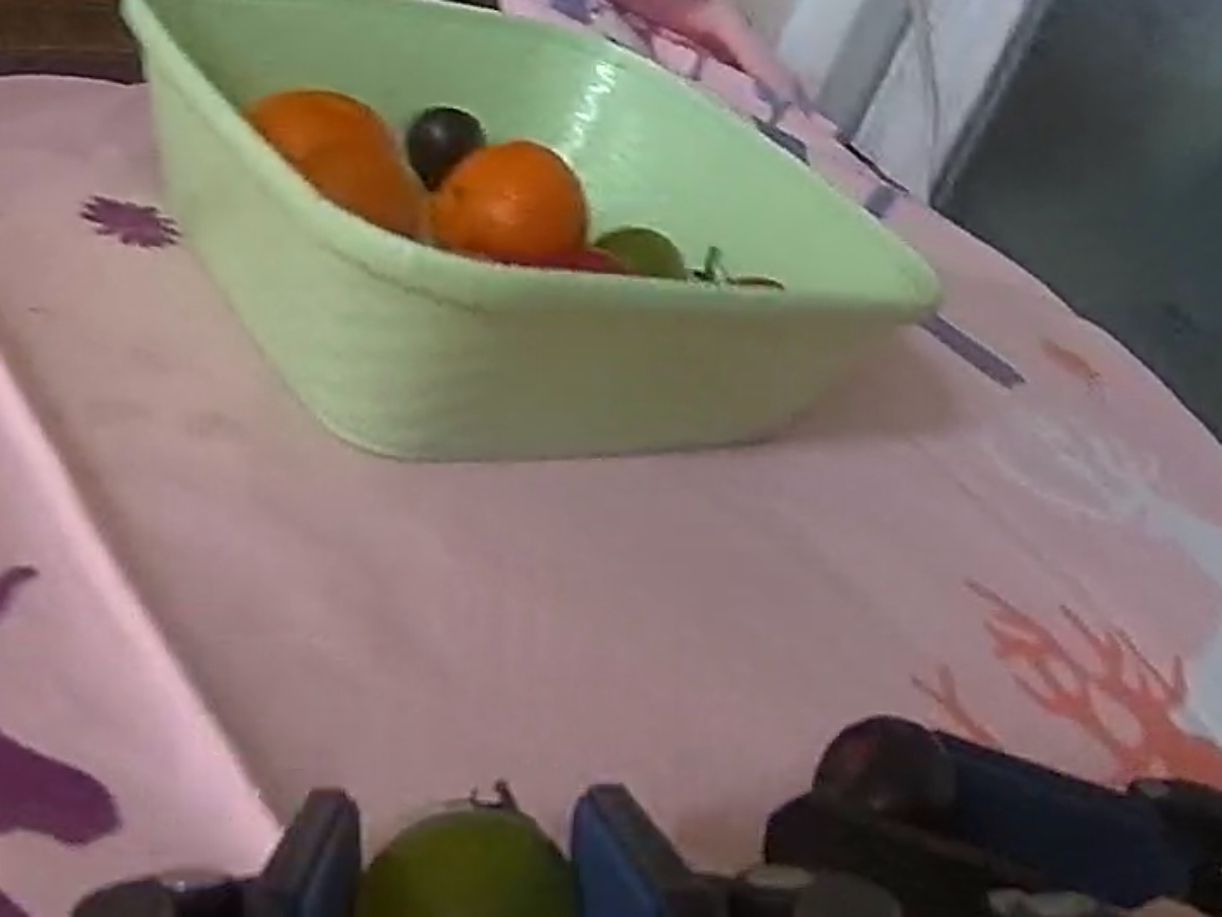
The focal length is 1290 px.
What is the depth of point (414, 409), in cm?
24.9
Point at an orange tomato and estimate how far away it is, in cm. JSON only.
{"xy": [516, 204], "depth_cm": 29.4}
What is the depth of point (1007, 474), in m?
0.360
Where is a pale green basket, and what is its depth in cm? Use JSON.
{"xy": [419, 352], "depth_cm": 23.3}
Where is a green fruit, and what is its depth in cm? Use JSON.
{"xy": [467, 904], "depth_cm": 13.9}
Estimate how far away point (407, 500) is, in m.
0.252
